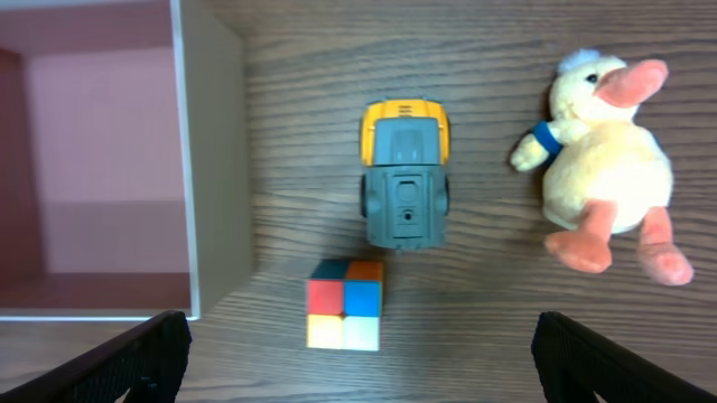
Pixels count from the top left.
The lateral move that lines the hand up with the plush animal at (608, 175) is 143 millimeters right.
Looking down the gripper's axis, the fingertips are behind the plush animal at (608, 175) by 121 millimeters.
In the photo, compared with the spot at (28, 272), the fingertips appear lower.
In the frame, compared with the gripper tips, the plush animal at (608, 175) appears higher.
